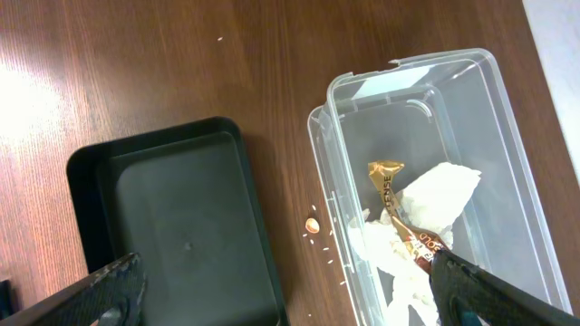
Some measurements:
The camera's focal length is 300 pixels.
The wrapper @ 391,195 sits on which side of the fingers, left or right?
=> right
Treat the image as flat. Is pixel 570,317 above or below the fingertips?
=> below
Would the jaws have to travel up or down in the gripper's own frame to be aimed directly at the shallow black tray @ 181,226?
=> down
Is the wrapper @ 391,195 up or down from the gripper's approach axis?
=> down
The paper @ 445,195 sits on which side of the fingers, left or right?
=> right
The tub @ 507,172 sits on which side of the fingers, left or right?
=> right
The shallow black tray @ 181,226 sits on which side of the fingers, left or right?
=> left
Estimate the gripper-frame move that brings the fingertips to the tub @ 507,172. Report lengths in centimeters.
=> right by 24.1 centimeters, down by 7.8 centimeters and forward by 21.6 centimeters
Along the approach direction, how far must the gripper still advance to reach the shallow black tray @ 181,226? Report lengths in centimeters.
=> 21.1 centimeters
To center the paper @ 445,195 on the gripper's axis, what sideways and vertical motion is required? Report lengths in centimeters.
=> right by 19.2 centimeters and down by 12.3 centimeters
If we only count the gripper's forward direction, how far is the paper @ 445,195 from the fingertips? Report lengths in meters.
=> 0.240 meters
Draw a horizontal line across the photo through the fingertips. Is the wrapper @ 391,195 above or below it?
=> above
